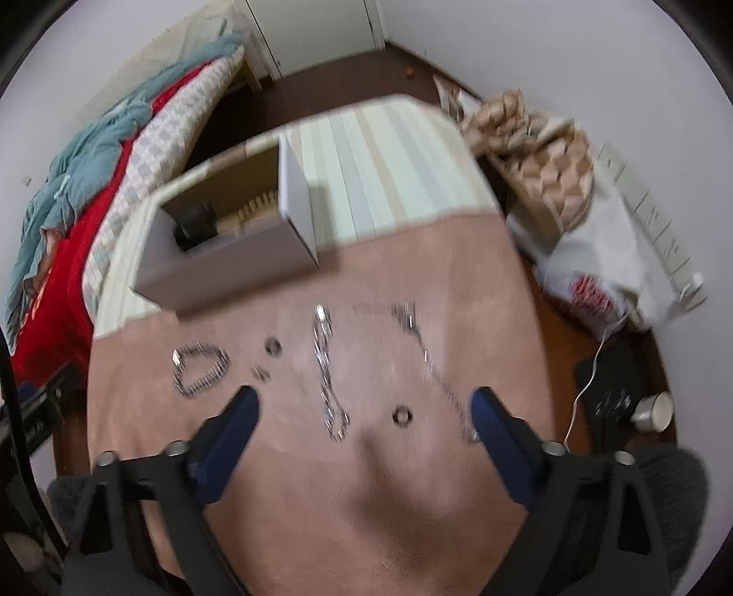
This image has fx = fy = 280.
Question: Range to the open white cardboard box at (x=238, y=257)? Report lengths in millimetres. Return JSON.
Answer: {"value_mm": 214}

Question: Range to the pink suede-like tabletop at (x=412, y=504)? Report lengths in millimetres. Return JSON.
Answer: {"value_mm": 164}

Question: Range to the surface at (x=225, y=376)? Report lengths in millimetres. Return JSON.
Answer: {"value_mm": 229}

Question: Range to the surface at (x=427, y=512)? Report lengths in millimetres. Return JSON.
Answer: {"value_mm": 160}

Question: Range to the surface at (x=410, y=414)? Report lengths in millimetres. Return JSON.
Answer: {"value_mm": 190}

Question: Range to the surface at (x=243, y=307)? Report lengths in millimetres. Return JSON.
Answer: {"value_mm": 252}

